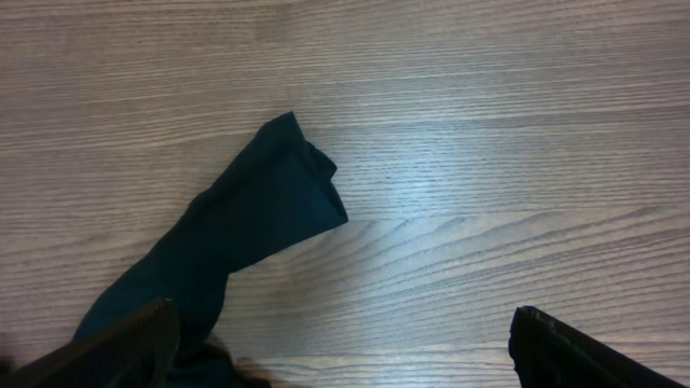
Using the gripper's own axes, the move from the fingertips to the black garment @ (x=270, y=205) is 6.0 centimetres left, 5.8 centimetres down and 17.6 centimetres forward.
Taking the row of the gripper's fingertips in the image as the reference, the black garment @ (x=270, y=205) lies above it.
